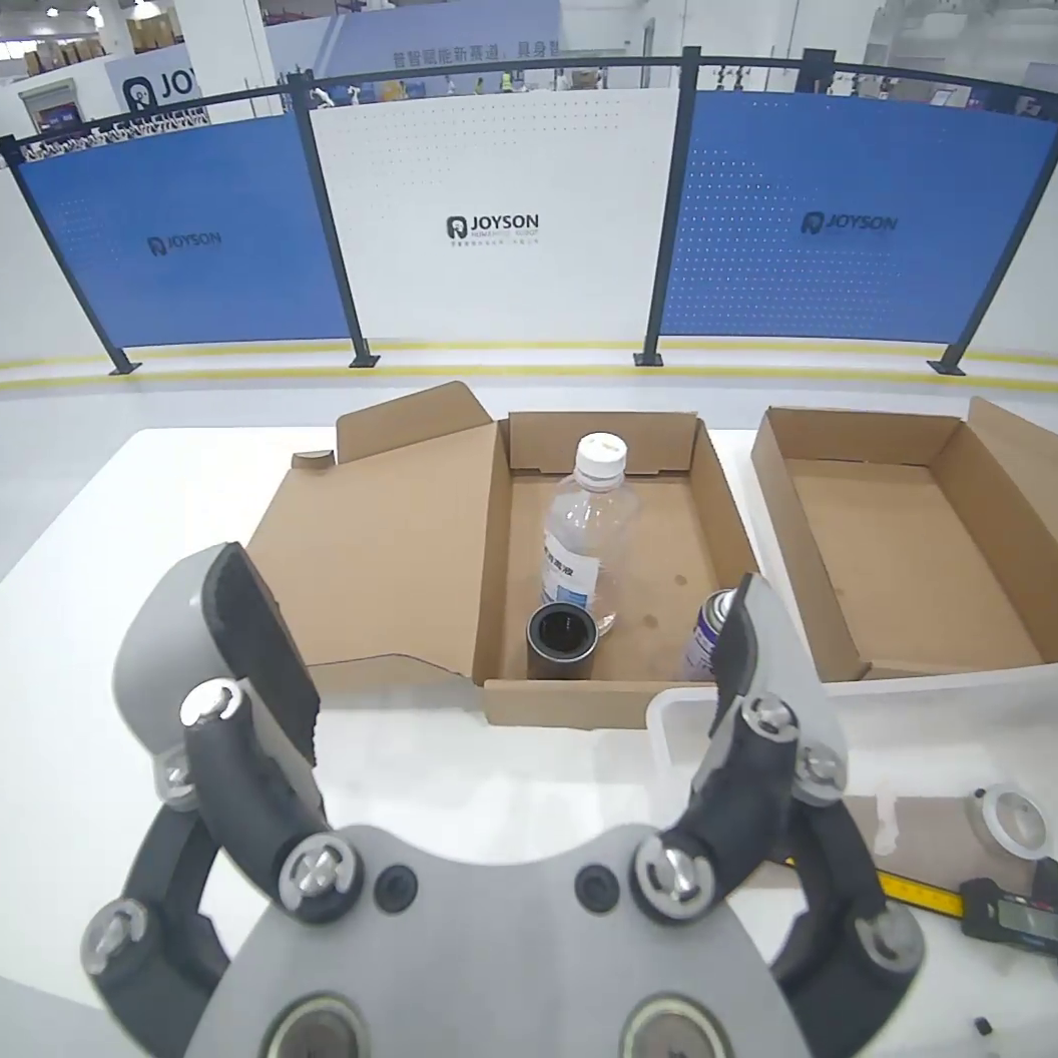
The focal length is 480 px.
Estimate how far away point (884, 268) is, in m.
1.95
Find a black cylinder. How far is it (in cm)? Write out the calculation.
Location: (556, 647)
Edges: (563, 602), (563, 679)
Span in the image = 679 − 602 = 77 px
Actual span ≈ 5.5 cm
Depth = focal length × actual span ÷ span in the image = 480 × 5.5 ÷ 77 = 34.3 cm
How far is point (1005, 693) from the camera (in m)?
0.28
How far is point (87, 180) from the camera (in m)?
1.99
